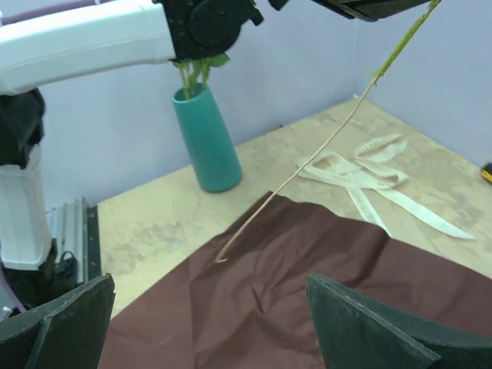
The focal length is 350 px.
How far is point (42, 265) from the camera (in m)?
0.520
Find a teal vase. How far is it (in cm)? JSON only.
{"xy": [210, 147], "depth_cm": 67.2}
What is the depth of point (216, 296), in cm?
54.8
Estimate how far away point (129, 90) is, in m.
0.740
